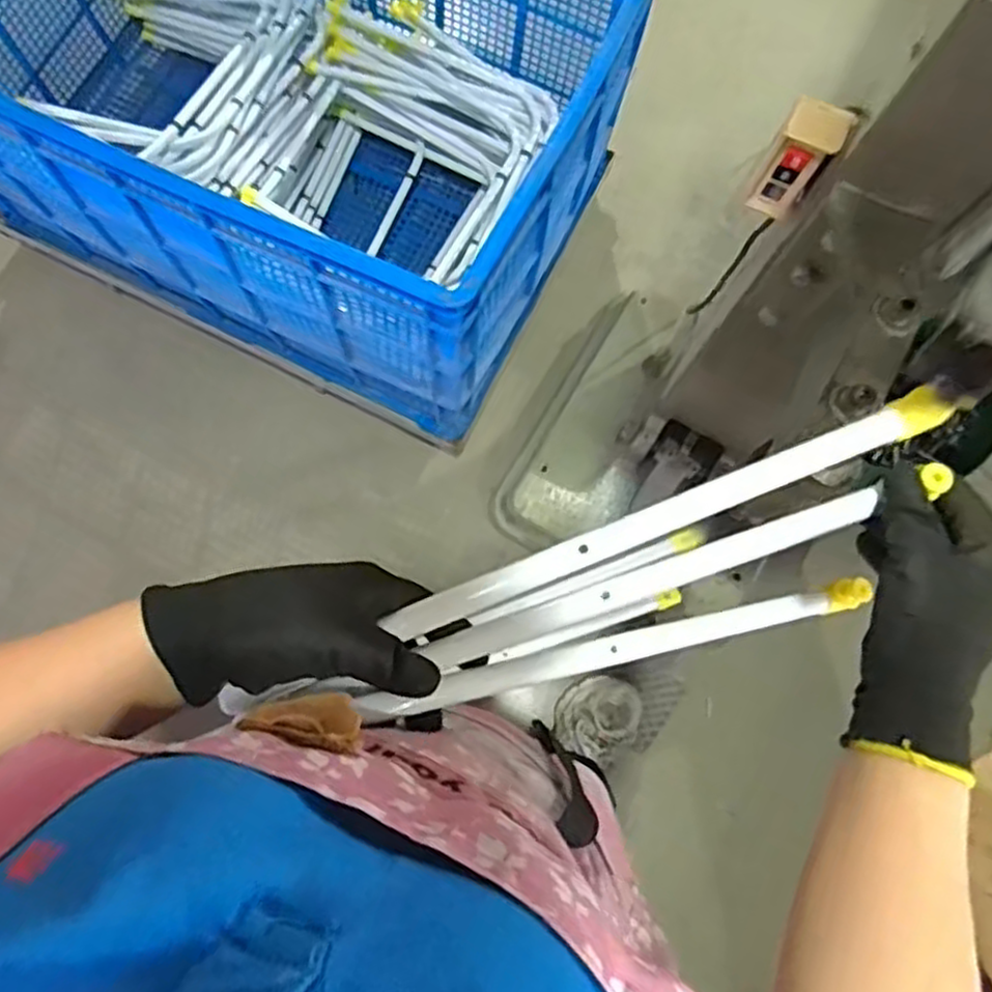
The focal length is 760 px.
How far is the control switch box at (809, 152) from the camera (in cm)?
70.6
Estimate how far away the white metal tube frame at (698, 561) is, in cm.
43.3
